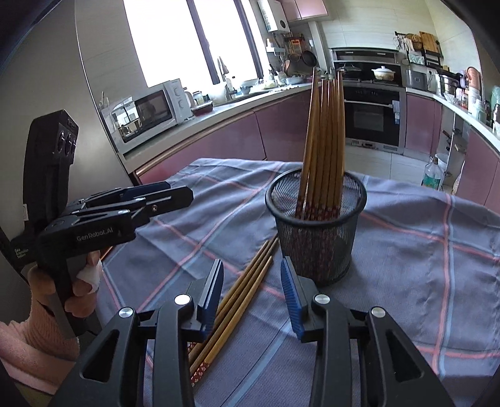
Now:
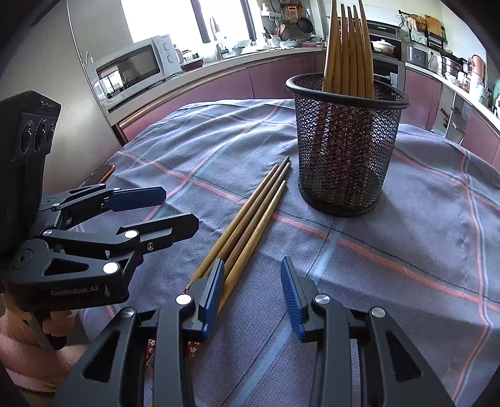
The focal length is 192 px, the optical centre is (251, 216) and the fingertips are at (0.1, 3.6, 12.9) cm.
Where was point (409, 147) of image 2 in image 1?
[387, 210]
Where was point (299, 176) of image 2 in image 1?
[282, 252]
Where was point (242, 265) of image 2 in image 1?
[235, 321]
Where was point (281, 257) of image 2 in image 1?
[263, 317]
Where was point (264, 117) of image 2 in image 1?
[263, 185]
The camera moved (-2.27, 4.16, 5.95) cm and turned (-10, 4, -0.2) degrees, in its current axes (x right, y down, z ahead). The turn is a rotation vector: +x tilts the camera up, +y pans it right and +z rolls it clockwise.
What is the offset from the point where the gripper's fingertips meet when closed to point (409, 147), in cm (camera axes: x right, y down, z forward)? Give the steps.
In image 1: (387, 210)
Lens distortion: too large to triangulate
Depth ≈ 17.2 cm
Right of the camera ≈ 20.3 cm
Down from the camera ≈ -8.8 cm
Offset = (right, down, depth) − fingertips = (20.3, -8.8, 17.2) − (0.1, 3.6, 12.9) = (20.2, -12.4, 4.3) cm
If I closed now, would that point be between the fingertips? no
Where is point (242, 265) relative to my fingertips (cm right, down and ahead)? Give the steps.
In image 1: (235, 321)
Lens distortion: significant, but it mostly cancels in the depth
Corrected for the turn = (235, 321) rotated by (10, -4, 0.2) degrees = (223, 281)
Parallax in x = 223 − 242 = -19 px
Pixels from centre = 223 − 251 = -28 px
Depth = (focal length × move right − pixels from centre × move ahead) ÷ parallax = (192 × (-2.27) − (-28) × 5.95) ÷ (-19) = (-435.84 − (-166.6)) ÷ (-19) = -269.24 ÷ (-19) = 14.2 cm
Right of the camera = (x − centre x) × depth ÷ focal length = (242 − 251) × 14.2 ÷ 192 = -0.7 cm
Down from the camera = (y − centre y) × depth ÷ focal length = (265 − 216) × 14.2 ÷ 192 = 3.6 cm
Offset = (right, down, depth) − fingertips = (-0.7, 3.6, 14.2) − (0.1, 3.6, 12.9) = (-0.8, 0.0, 1.3) cm
If I closed now, would that point be between the fingertips? maybe
